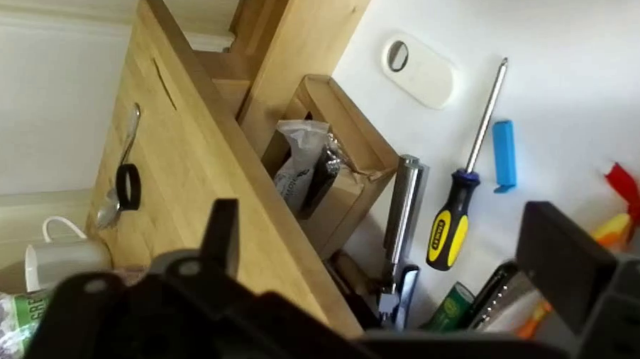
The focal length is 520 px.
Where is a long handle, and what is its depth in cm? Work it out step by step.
Pixel: (450, 223)
Endpoints: (436, 268), (468, 173)
Apparent size = √((468 - 436)² + (268 - 173)²) = 100 px
Actual size ≈ 9.5 cm
Depth = focal length · actual size / apparent size = 520 · 9.5 / 100 = 49.4 cm
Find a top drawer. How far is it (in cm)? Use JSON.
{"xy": [198, 163], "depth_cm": 48.9}
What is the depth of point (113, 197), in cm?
66.6
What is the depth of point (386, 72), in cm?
56.0
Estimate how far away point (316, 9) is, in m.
0.55
